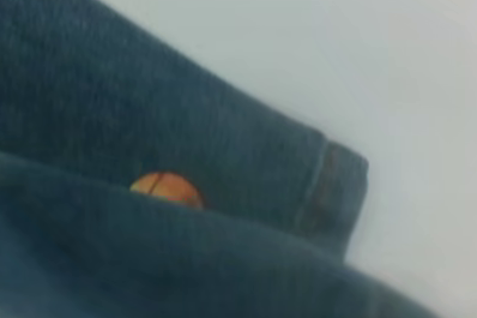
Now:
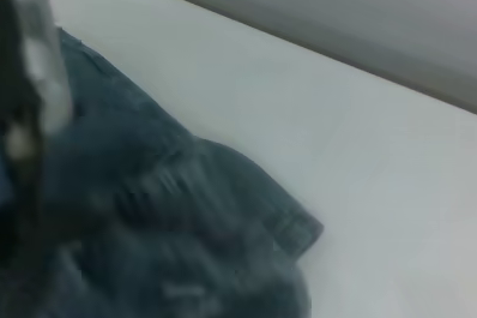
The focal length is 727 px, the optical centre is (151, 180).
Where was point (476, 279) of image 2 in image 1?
out of view
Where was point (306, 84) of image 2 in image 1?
out of view
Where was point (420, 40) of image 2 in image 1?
out of view
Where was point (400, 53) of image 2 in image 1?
out of view
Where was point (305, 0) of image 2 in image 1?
out of view
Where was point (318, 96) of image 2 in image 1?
out of view
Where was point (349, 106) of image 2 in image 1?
out of view
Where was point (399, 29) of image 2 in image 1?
out of view
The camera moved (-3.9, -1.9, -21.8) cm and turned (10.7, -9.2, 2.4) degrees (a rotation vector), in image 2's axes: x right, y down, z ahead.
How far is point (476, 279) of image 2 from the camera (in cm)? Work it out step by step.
In image 1: out of view, so can't triangulate
Estimated depth ≈ 46.1 cm
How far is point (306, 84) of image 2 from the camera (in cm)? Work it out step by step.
In image 1: out of view, so can't triangulate
Estimated depth ≈ 53.1 cm
